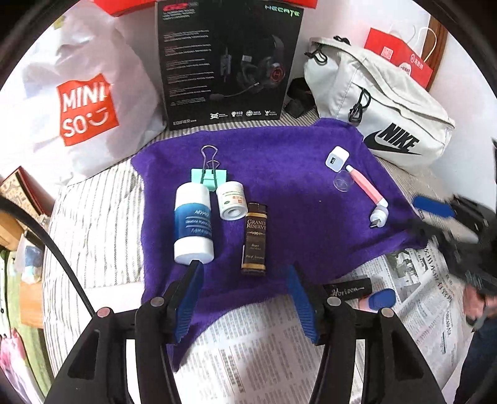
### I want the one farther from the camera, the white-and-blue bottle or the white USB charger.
The white USB charger

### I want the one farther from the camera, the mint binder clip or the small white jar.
The mint binder clip

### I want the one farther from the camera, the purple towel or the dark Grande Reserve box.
The purple towel

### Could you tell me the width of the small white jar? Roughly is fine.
28 mm

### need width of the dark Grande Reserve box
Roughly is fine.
21 mm

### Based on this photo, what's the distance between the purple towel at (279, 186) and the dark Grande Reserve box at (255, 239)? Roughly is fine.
87 mm

